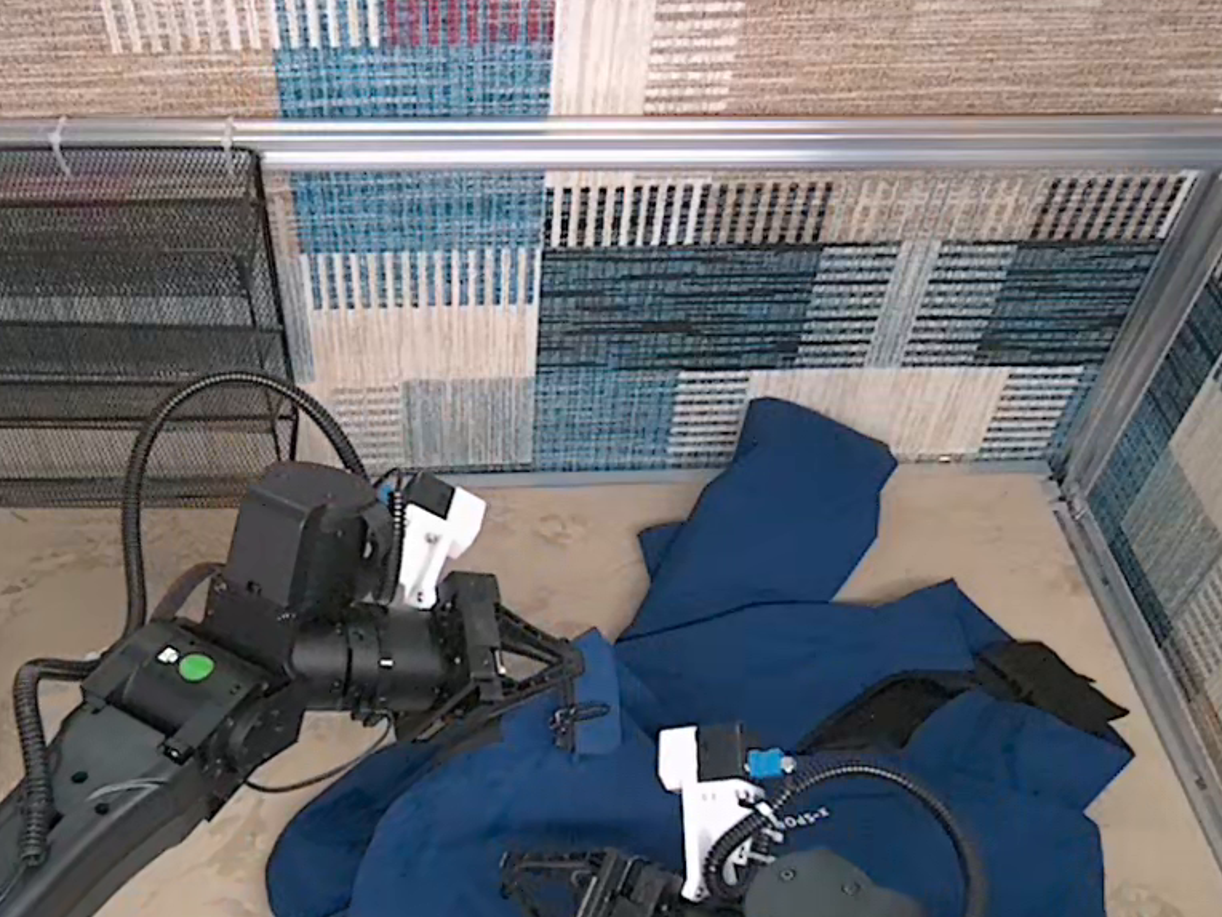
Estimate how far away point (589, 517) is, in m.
1.198
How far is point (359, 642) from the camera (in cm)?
62.0
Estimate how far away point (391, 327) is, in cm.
112.9
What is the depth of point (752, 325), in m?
1.136
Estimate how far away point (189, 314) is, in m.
1.116
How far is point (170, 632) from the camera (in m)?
0.567
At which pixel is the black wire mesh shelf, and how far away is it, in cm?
(39, 325), 111.9 cm
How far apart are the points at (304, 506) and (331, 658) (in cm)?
9.0
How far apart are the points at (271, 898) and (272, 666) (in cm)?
39.5
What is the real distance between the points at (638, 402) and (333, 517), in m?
0.683
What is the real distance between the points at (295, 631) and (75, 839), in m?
0.142
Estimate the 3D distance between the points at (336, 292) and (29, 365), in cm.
30.8
